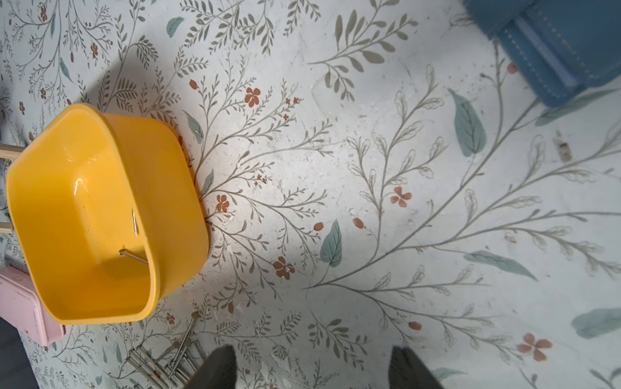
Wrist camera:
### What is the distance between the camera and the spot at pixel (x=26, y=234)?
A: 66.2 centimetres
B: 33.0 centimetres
B: 33.0 centimetres

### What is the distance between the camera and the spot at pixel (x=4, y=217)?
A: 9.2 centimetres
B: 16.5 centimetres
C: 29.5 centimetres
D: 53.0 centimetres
D: 53.0 centimetres

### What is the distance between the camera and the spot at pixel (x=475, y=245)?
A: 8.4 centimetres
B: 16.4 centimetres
B: 16.4 centimetres

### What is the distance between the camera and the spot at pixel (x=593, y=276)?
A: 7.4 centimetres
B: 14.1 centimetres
B: 14.1 centimetres

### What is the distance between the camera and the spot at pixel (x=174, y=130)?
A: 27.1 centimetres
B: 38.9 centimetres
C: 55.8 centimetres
A: 27.1 centimetres

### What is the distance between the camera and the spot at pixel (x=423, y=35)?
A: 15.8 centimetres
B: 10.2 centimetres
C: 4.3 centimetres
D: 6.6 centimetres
A: 15.8 centimetres

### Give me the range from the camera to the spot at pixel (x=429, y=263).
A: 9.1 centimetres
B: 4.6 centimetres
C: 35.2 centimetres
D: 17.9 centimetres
D: 17.9 centimetres

